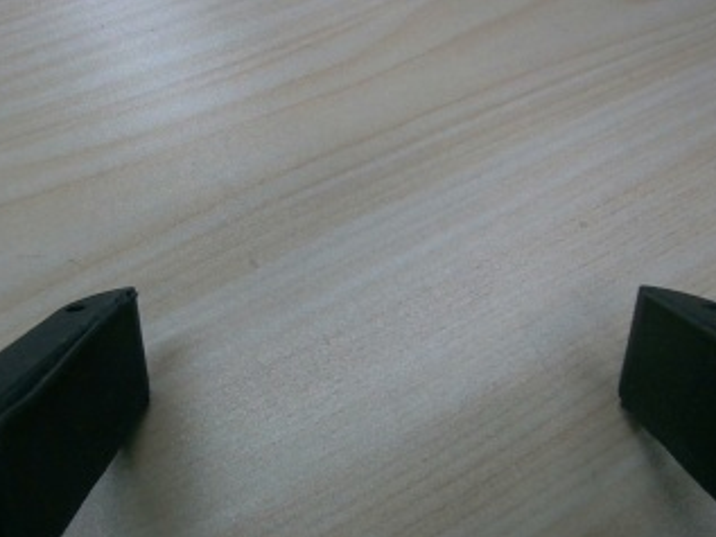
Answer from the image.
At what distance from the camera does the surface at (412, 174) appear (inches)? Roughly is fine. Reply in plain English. In camera coordinates, the surface at (412, 174) has a depth of 5 inches.
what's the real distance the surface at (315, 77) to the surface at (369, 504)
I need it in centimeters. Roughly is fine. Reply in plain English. The Euclidean distance from the surface at (315, 77) to the surface at (369, 504) measures 11 centimeters.
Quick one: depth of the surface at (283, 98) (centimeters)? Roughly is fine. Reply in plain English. The z-distance from the camera to the surface at (283, 98) is 13 centimeters.
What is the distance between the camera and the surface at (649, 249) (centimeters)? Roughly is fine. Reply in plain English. From the lens, the surface at (649, 249) is about 12 centimeters away.
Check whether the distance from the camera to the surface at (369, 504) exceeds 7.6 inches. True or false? false
